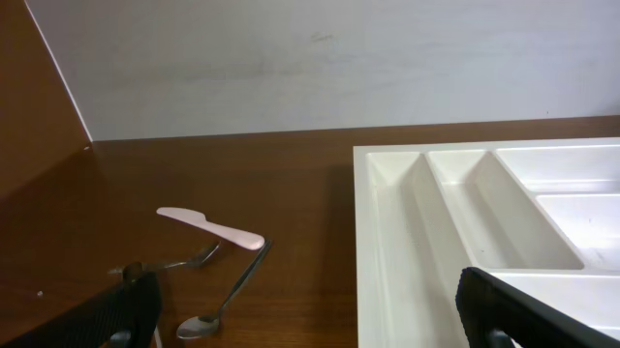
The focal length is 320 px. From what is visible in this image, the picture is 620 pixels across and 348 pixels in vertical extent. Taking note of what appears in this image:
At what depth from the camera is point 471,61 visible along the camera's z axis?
0.534 meters

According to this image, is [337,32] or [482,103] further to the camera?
[482,103]

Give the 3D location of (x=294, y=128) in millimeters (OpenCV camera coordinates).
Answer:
(-32, -92, 623)

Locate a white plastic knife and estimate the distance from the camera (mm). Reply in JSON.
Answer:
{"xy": [209, 225], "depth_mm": 392}

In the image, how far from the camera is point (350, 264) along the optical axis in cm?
32.1

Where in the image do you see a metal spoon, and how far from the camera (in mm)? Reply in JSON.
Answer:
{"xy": [201, 328], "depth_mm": 267}

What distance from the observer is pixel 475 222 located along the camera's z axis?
356 mm

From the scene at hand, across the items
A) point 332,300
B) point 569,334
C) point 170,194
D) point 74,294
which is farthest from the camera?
point 170,194

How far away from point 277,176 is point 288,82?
0.645ft

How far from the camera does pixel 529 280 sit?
0.233 meters

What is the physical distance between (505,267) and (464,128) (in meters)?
0.330

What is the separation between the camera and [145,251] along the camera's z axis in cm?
36.4

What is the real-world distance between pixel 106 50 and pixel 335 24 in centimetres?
42.5

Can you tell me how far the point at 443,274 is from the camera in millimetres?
294

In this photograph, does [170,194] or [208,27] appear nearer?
[170,194]

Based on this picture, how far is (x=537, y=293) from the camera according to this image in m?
0.236

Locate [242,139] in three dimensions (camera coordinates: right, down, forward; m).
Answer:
(-0.133, -0.069, 0.615)

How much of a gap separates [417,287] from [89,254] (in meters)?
0.368

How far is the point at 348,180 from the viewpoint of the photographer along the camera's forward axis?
1.497ft
